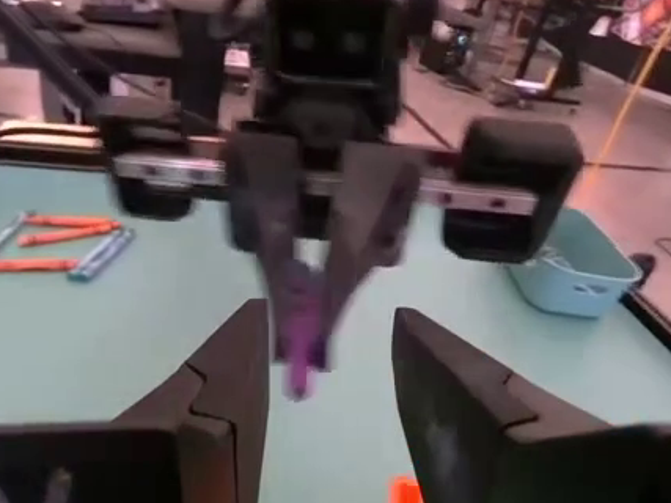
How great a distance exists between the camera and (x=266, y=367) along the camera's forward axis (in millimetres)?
93

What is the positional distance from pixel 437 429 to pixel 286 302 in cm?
8.3

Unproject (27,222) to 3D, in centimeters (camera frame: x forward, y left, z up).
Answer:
(48.0, 30.7, 2.9)

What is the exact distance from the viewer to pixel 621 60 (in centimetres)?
479.5

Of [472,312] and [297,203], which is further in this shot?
[472,312]

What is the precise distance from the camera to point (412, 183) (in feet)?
0.633

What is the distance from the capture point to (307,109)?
201mm

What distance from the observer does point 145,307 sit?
425 mm

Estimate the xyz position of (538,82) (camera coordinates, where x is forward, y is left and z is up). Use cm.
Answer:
(467.1, -177.7, 149.8)

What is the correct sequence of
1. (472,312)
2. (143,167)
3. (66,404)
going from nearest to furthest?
(143,167) → (66,404) → (472,312)

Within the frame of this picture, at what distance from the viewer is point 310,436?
356 mm

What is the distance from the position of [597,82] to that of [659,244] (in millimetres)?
2945

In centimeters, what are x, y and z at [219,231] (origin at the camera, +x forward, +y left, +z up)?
(54.6, 12.7, 2.1)

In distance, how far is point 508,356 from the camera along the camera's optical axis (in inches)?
18.72

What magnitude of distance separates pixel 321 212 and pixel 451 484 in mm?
151

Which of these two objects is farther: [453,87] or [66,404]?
[453,87]

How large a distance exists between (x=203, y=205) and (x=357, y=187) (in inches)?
17.11

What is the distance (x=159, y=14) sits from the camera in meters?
0.934

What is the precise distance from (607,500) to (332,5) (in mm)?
166

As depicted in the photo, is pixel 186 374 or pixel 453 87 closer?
pixel 186 374

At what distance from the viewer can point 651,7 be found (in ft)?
14.650

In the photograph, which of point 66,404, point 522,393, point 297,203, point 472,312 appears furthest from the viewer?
point 472,312

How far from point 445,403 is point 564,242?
614 millimetres
